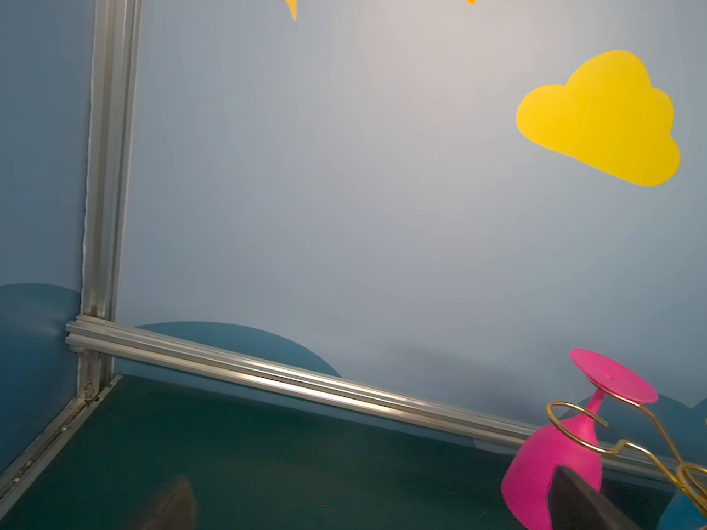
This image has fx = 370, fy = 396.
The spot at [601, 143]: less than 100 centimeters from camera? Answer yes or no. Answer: Yes.
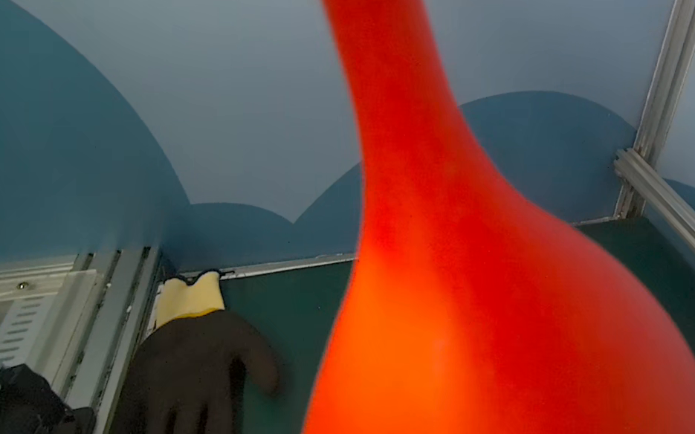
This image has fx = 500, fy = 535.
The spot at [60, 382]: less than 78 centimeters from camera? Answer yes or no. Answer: Yes.
